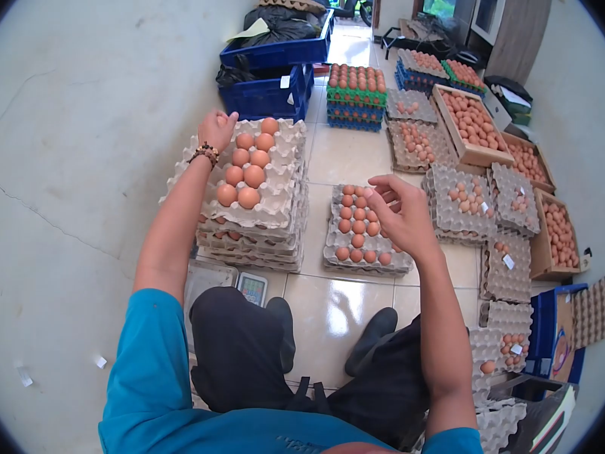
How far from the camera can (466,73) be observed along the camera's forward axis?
0.97 m

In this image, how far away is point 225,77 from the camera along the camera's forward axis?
2.443ft

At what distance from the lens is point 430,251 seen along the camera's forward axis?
0.28 metres

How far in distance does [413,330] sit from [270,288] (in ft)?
1.87

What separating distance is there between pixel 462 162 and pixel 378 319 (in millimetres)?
798

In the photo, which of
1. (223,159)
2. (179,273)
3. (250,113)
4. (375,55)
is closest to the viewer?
(179,273)

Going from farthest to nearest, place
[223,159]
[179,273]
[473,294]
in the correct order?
[473,294] → [223,159] → [179,273]

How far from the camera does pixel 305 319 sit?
2.552ft

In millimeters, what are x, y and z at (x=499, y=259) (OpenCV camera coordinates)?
(837, 147, 718)

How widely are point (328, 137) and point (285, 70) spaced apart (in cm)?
42.3

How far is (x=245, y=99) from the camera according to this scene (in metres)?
0.86

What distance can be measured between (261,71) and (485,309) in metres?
1.35

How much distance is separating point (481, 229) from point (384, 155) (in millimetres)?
583

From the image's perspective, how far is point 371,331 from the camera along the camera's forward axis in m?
0.68

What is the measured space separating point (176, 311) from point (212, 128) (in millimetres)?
350

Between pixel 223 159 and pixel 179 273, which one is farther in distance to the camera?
pixel 223 159

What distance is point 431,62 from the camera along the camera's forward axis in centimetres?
102.8

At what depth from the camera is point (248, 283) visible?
2.555ft

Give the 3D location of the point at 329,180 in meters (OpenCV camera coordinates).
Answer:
(0.118, -0.204, 1.011)

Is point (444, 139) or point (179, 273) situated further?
point (444, 139)

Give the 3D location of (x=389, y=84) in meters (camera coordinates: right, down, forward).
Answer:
(0.640, -1.027, 1.376)

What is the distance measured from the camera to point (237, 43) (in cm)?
79.3
